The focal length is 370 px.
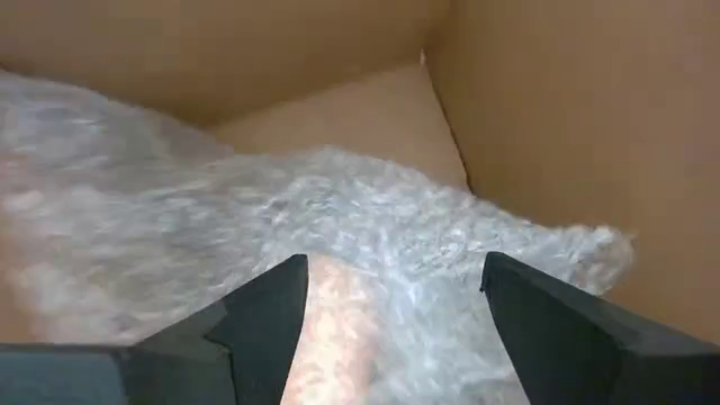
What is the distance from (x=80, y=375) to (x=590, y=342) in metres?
0.074

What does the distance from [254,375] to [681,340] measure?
0.073m

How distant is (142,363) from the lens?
3.7 centimetres

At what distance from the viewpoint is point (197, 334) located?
5.9cm

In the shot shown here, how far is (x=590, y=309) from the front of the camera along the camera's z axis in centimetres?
6.9

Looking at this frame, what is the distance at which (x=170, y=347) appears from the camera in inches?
2.16

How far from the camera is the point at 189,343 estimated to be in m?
0.056

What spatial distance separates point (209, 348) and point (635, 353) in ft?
0.212

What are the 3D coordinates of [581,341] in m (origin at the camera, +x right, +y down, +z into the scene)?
(0.041, 0.025, 0.067)

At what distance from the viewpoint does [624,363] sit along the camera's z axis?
0.057 metres

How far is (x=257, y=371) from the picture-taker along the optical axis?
68 mm

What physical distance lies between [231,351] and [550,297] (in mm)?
63

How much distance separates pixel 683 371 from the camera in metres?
0.048

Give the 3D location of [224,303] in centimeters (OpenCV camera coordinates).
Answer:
(-2.7, 1.9, 7.1)

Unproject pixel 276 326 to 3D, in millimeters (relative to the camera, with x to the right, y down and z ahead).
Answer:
(-18, 26, 78)

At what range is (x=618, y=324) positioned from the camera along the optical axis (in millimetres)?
64
